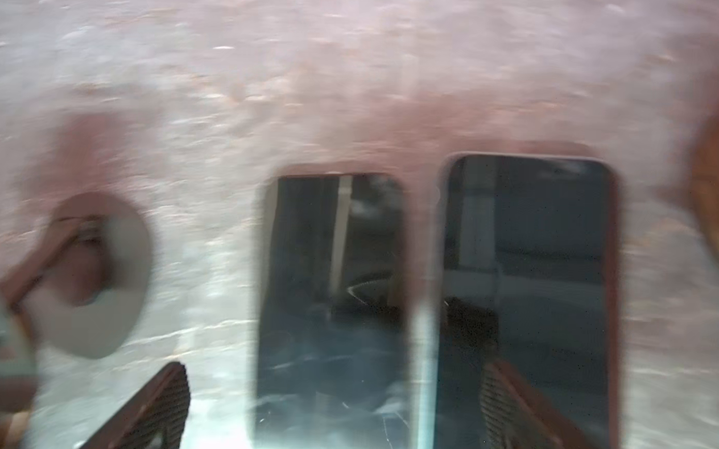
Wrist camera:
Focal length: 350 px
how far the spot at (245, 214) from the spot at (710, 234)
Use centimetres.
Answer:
Approximately 19.8 centimetres.
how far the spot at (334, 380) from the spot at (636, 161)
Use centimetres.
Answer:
Approximately 15.6 centimetres.
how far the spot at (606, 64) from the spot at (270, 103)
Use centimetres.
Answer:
Approximately 16.0 centimetres.
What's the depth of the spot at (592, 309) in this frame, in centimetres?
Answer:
Approximately 14.9 centimetres.
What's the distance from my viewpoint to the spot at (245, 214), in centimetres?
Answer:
Approximately 17.7 centimetres.
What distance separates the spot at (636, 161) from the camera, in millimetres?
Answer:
Approximately 157 millimetres.
